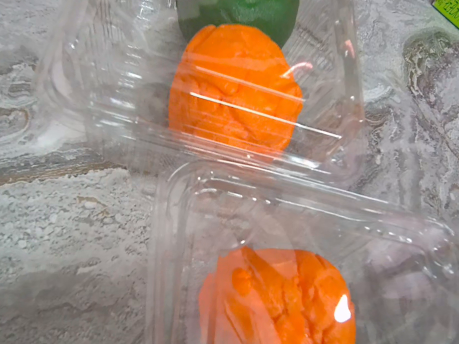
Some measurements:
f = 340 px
A gripper closing on the bright orange at <236, 92> needs an opening of about 2.4 inches.
The bright orange at <236, 92> has a depth from the camera of 5.8 inches.
